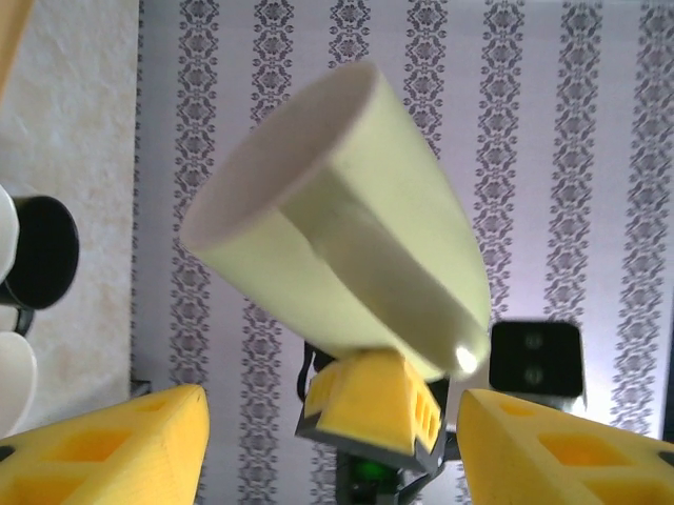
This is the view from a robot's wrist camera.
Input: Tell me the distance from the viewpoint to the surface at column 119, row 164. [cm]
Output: 61.6 cm
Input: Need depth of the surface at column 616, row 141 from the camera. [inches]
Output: 28.3 in
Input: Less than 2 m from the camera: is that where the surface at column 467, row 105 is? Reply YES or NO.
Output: YES
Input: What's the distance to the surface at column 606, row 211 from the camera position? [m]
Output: 0.724 m
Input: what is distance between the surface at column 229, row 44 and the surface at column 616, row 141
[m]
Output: 0.703 m
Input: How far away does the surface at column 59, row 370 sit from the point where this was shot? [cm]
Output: 49.5 cm
